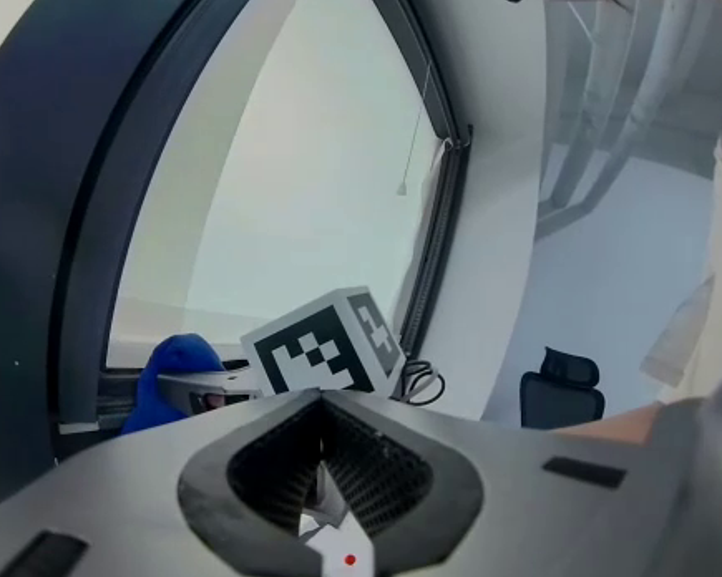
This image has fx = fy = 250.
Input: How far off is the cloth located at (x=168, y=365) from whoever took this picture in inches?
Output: Around 6.7 inches.
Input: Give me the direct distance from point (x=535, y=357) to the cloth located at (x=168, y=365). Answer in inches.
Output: Around 75.7 inches.
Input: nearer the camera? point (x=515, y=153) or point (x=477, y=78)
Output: Point (x=477, y=78).
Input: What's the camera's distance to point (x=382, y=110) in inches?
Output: Around 18.7 inches.
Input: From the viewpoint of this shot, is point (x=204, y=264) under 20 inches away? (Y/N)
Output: Y.
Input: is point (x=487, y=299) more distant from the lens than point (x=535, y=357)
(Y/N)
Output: N.
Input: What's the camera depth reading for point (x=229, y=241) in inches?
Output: Around 10.7 inches.
